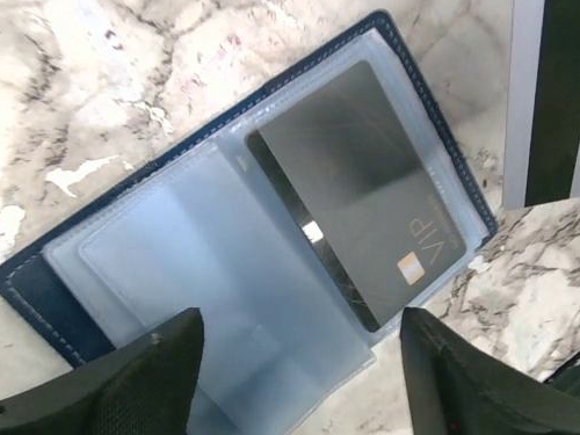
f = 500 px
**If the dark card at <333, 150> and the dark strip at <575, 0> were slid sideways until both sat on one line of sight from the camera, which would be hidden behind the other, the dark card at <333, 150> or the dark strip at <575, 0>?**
the dark card

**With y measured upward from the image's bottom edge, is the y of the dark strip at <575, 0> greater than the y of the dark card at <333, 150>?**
yes

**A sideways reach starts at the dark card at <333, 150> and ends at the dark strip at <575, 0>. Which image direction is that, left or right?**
right

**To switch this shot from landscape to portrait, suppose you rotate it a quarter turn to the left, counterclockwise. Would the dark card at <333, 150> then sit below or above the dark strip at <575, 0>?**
below

